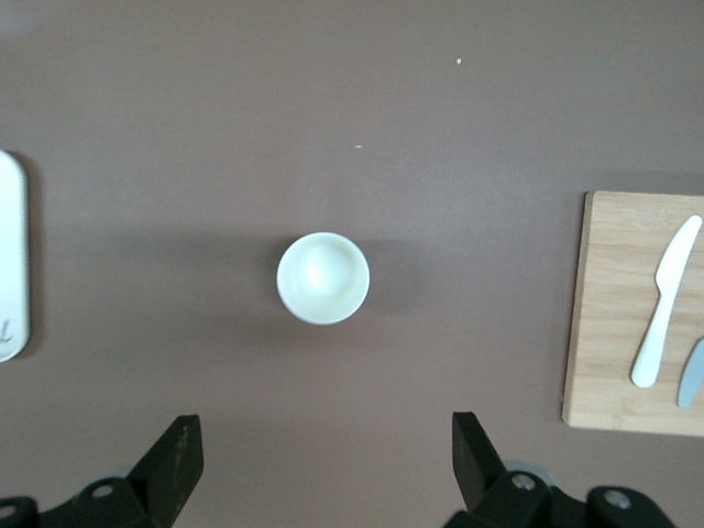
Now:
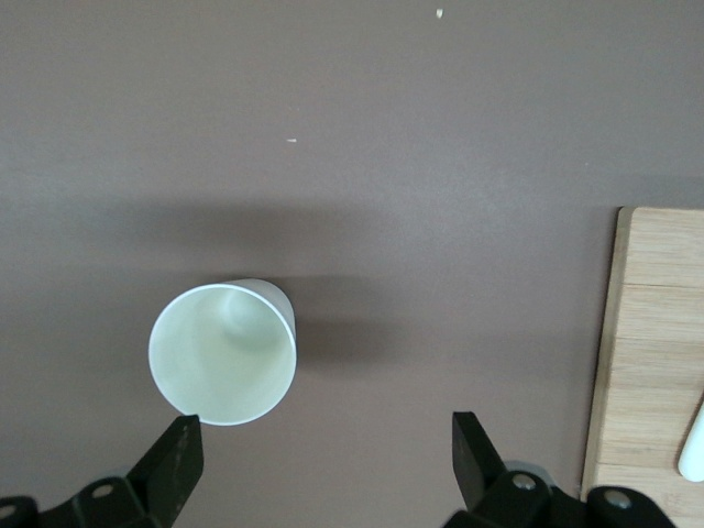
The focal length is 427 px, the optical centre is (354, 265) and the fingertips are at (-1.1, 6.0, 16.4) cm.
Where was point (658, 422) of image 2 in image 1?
[617, 345]
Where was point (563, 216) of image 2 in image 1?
[547, 198]
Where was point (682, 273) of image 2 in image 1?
[630, 237]
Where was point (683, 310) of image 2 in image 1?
[632, 264]
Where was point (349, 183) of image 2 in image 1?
[396, 175]
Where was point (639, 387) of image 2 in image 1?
[602, 319]
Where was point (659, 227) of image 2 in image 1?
[613, 204]
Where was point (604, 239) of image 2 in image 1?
[576, 214]
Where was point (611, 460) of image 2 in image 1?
[583, 372]
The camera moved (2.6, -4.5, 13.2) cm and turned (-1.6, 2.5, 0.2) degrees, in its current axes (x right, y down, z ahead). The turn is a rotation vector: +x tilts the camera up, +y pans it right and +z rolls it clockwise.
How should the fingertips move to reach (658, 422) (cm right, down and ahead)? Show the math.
Match in image 1: (617, 345)
Lens distortion: small
Without the rotation = (617, 345) rotated by (1.6, -2.5, -0.2) degrees = (591, 330)
Shift in y = 330 - 422 = -92 px
Pixels from centre = 330 - 265 = 65 px
Depth = (focal length * move down - pixels from centre * move ahead) / shift = (427 * (-4.5) - 65 * 13.2) / (-92) = (-1921.5 - 858) / (-92) = -2779.5 / (-92) = 30.2 cm
Right of the camera ≈ 21.8 cm
Down from the camera ≈ 11.3 cm
From the fingertips = (right, down, depth) - fingertips = (21.8, 11.3, 30.2) - (-1.1, 6.0, 16.4) = (22.9, 5.3, 13.8) cm
Between the fingers? no
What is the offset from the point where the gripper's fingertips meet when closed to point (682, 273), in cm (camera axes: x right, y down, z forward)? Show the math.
Match in image 1: (630, 237)
Lens distortion: small
Without the rotation = (630, 237) rotated by (1.6, -2.5, -0.2) degrees = (605, 225)
Shift in x = 605 - 682 = -77 px
Pixels from centre = 605 - 354 = 251 px
Depth = (focal length * move right - pixels from centre * move ahead) / shift = (427 * 2.6 - 251 * 13.2) / (-77) = (1110.2 - 3313.2) / (-77) = -2203 / (-77) = 28.6 cm
Right of the camera ≈ 22.2 cm
Down from the camera ≈ 0.5 cm
From the fingertips = (right, down, depth) - fingertips = (22.2, 0.5, 28.6) - (-1.1, 6.0, 16.4) = (23.3, -5.5, 12.2) cm
Between the fingers? no
